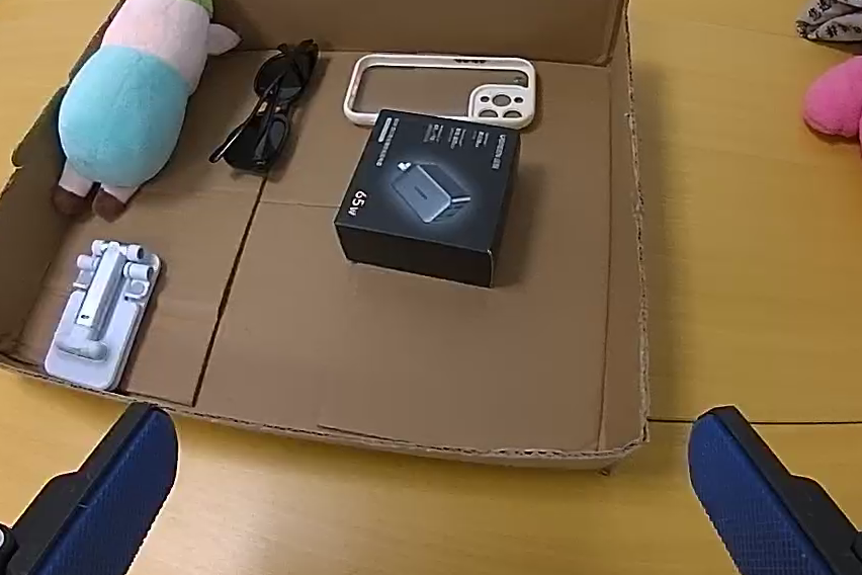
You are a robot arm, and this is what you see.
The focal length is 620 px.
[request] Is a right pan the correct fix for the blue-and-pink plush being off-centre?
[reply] no
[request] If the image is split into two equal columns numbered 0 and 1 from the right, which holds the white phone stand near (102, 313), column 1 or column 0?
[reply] column 1
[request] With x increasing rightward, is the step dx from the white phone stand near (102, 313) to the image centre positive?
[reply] yes
